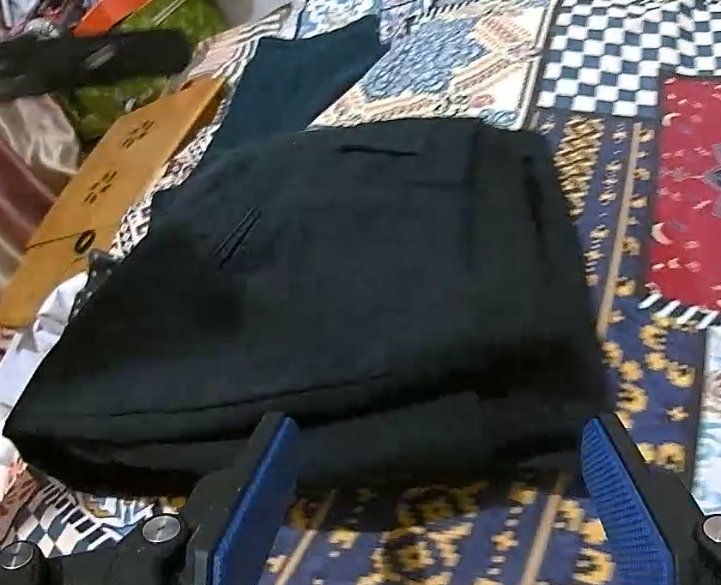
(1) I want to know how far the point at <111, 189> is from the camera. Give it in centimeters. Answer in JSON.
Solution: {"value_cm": 77.9}
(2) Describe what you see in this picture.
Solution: A folded black garment lies on colorful patterned fabrics in front of two blue-padded gripper fingers, with an orange-brown flat item and other cloth off to the left.
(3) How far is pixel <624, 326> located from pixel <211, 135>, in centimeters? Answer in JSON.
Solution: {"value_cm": 59.9}
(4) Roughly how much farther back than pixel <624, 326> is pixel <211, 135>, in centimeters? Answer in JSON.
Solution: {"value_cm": 45.9}
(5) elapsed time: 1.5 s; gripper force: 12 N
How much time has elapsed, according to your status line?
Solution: The elapsed time is 1.5 s.
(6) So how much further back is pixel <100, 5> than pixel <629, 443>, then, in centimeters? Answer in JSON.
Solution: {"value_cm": 118.3}
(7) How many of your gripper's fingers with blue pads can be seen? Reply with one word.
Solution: Two
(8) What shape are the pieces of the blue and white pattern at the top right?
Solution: They are small squares arranged like a checkerboard.
